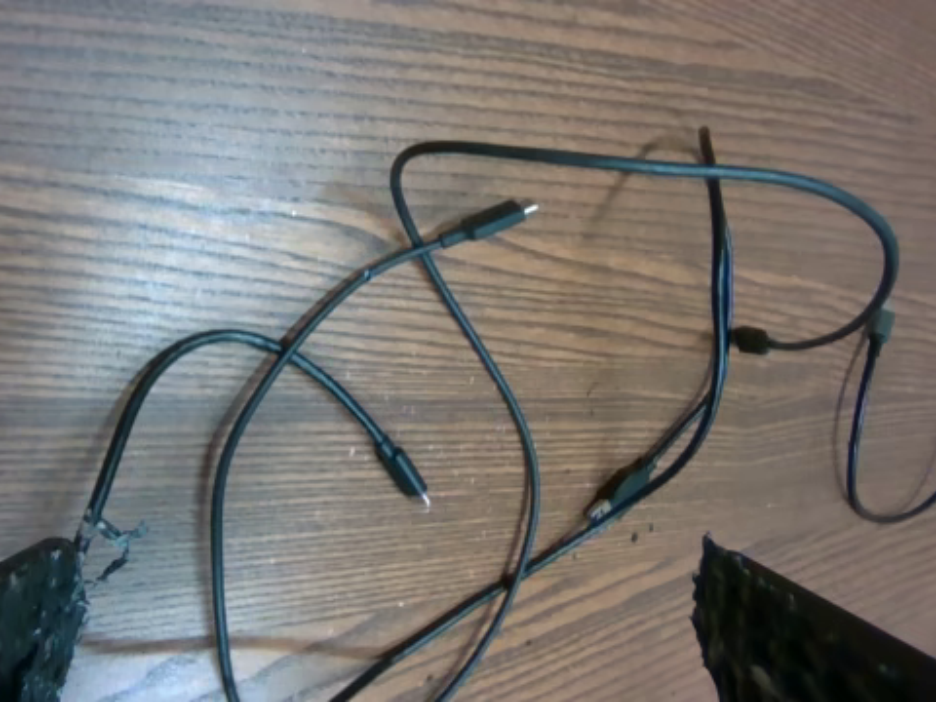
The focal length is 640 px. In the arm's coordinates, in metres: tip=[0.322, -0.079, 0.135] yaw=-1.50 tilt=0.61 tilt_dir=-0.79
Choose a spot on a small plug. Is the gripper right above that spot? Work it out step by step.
Small plug: pixel (502, 215)
Spot straight below the gripper: (200, 417)
Error right in the image ≈ 0.125 m
Error up in the image ≈ 0.079 m
Image right, in the arm's axes = (cos(yaw), sin(yaw)) = (cos(-1.50), sin(-1.50)) = (0.071, -0.997)
Image up, in the arm's axes = (-sin(yaw), cos(yaw)) = (0.997, 0.071)
Move = error right × image right + error up × image up = 0.125 × (0.071, -0.997) + 0.079 × (0.997, 0.071) = (0.088, -0.119) m
Goal = tip + move = (0.322, -0.079) + (0.088, -0.119) = (0.410, -0.198) m
Length of the move = √(0.088² + (-0.119)²) = 0.148 m
Lined up (within 0.02 m)? 0.148 ≥ 0.02, so no
